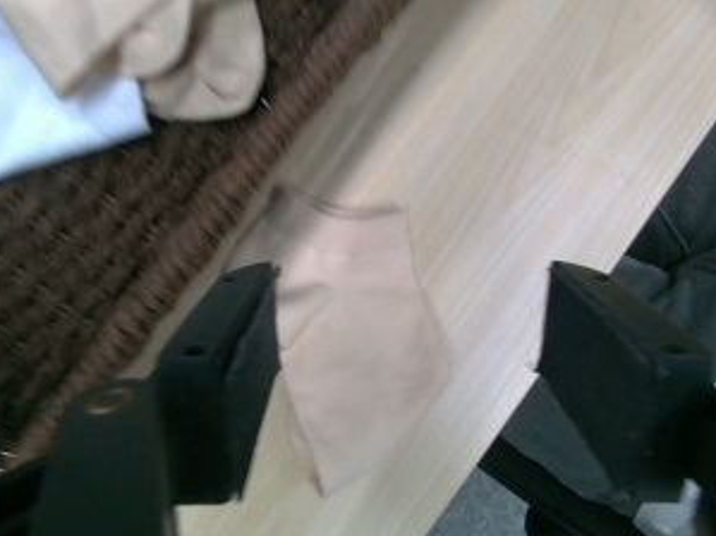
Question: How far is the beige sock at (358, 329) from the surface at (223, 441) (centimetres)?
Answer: 19.3cm

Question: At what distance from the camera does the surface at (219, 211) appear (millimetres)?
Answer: 140mm

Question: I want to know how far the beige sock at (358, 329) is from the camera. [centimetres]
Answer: 26.5cm

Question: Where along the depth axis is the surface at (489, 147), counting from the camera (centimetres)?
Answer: 26.6cm

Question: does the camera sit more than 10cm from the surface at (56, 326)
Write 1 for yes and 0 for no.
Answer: 1

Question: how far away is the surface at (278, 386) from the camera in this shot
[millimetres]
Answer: 262mm

